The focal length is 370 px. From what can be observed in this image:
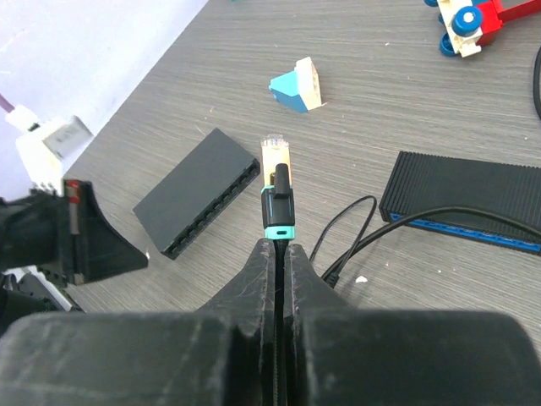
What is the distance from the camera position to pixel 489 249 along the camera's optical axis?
0.293 metres

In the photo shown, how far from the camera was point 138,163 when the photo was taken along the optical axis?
0.586 meters

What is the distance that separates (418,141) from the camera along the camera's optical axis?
37.5 cm

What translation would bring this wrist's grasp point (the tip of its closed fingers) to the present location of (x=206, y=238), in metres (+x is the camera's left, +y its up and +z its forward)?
(0.080, -0.022, 0.291)

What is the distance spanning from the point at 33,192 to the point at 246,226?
207 millimetres

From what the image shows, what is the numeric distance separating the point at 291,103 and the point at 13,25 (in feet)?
1.656

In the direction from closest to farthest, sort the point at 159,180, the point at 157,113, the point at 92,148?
the point at 159,180
the point at 157,113
the point at 92,148

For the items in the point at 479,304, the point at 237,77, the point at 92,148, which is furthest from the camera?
the point at 92,148

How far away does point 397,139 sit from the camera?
38.8 cm

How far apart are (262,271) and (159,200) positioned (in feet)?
1.296

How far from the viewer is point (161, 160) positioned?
563mm

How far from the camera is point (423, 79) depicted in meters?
0.413

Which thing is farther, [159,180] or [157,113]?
[157,113]

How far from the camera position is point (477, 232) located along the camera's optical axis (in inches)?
11.24

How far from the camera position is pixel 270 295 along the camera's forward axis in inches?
3.57

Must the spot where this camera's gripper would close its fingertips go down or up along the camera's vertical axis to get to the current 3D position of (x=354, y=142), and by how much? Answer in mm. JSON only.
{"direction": "up", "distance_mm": 89}

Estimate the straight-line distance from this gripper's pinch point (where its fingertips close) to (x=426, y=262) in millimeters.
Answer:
211

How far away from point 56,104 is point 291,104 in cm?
48.8

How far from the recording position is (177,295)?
0.417 meters

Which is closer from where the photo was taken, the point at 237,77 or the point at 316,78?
the point at 316,78

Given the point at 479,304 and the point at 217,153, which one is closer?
the point at 479,304

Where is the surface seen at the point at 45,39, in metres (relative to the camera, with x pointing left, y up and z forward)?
(0.396, 0.289, 0.663)

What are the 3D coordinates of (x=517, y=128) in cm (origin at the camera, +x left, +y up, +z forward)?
(-23.5, 7.1, 33.3)

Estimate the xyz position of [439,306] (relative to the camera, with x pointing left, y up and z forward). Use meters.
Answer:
(-0.138, -0.084, 0.289)

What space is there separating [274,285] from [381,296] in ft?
0.796

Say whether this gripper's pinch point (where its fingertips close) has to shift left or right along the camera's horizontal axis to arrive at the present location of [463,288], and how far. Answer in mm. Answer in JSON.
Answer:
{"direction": "right", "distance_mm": 153}

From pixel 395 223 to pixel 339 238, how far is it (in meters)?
0.063
